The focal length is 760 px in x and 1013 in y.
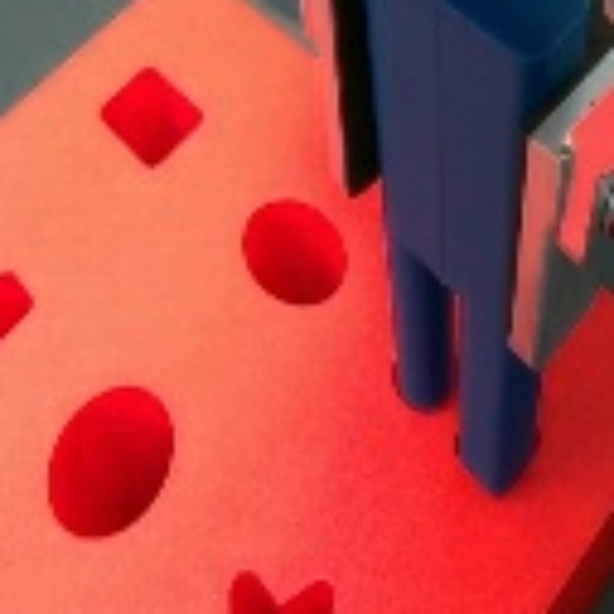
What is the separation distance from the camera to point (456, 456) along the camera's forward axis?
0.616 feet

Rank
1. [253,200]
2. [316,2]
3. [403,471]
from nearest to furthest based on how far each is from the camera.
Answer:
[316,2]
[403,471]
[253,200]

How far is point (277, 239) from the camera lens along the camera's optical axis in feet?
0.817

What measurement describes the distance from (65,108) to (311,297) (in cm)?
10.3

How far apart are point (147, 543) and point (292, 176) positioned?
0.097 meters

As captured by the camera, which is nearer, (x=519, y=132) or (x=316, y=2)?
(x=519, y=132)

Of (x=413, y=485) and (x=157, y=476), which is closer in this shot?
(x=413, y=485)

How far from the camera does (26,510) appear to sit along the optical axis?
0.693 feet

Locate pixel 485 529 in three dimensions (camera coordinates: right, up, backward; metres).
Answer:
(0.043, -0.041, -0.177)

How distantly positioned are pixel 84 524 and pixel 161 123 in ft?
0.398

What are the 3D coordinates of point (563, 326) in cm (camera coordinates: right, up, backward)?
(4.7, -0.3, -13.3)

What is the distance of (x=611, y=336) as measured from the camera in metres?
0.193

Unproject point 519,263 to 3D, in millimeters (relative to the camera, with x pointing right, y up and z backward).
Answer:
(36, 6, -124)

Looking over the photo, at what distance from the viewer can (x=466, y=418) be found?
0.559 ft

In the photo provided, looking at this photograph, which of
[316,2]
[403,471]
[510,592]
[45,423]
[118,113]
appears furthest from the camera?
[118,113]

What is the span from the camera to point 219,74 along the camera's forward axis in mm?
276

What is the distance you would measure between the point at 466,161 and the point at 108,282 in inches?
5.78

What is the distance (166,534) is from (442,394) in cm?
7.6

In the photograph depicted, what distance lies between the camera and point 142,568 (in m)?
0.195

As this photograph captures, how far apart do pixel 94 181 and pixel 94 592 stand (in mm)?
111

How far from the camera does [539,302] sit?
124 millimetres

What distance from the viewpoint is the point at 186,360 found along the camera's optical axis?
0.222 m

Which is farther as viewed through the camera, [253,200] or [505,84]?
[253,200]
